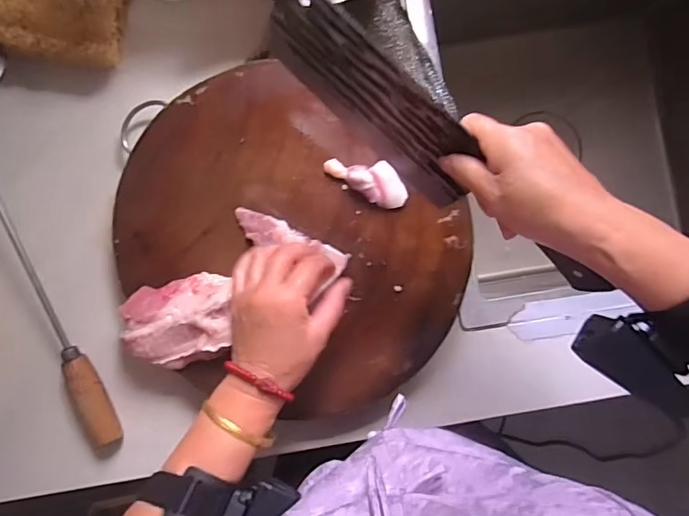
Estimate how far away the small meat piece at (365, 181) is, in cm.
46.2
